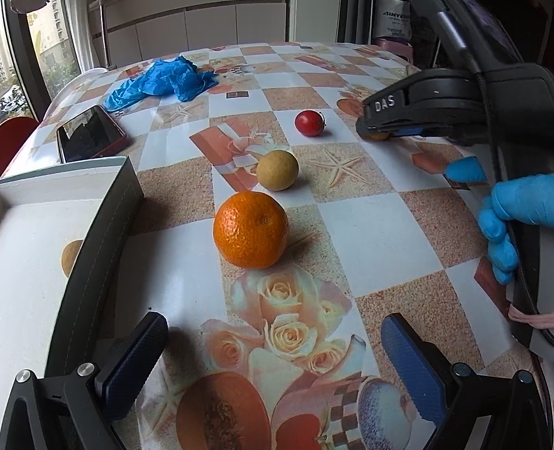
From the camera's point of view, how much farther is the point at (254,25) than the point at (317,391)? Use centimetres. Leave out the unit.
107.9
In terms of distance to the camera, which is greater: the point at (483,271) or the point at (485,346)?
point at (483,271)
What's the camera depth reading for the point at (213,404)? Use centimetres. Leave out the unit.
9.0
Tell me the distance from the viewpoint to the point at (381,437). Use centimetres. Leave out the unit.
7.9
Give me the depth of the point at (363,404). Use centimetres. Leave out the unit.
9.0
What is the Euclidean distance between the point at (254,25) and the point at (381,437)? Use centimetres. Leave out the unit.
167.7
